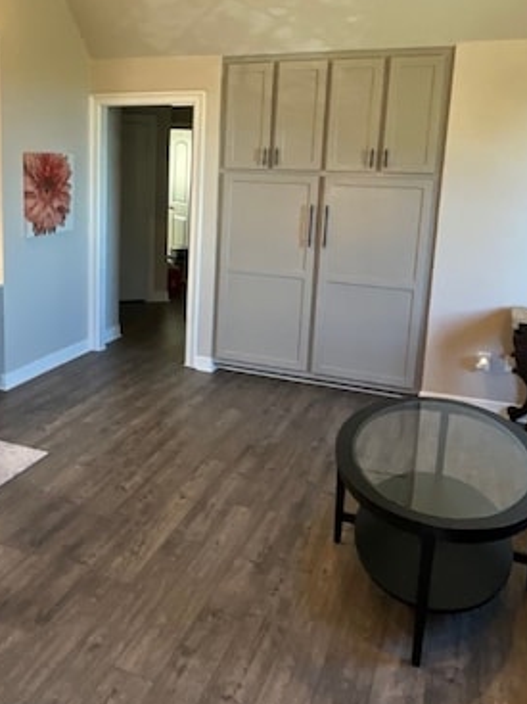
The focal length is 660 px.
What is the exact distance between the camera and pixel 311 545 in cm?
301

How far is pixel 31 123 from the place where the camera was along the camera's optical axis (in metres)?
4.14

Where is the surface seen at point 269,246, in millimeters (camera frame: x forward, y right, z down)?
(4848, 12, -800)

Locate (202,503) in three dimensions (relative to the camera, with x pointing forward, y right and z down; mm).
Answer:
(3262, -321, 701)

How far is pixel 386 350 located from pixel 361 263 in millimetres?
624

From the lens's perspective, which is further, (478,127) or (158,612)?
(478,127)

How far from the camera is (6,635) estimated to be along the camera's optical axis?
229 cm

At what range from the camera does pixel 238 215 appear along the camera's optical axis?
15.9 ft

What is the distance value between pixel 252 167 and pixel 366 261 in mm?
1052

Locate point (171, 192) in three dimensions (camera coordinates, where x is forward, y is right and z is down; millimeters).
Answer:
(8250, -1217, -2086)

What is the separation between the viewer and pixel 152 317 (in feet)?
22.0

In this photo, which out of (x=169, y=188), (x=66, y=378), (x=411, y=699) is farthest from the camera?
(x=169, y=188)

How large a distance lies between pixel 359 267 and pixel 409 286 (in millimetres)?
348

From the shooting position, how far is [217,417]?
14.1 ft

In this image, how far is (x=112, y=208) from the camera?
5.39 m

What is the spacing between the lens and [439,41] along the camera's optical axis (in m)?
4.14

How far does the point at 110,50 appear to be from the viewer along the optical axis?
4619 millimetres

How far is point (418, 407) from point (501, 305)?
1451 mm

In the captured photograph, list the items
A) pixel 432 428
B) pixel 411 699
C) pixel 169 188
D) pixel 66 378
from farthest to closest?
1. pixel 169 188
2. pixel 66 378
3. pixel 432 428
4. pixel 411 699

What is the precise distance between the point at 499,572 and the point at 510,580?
28 centimetres

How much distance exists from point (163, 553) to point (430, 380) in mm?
2510

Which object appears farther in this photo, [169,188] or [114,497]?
[169,188]

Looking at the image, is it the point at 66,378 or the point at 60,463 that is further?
the point at 66,378
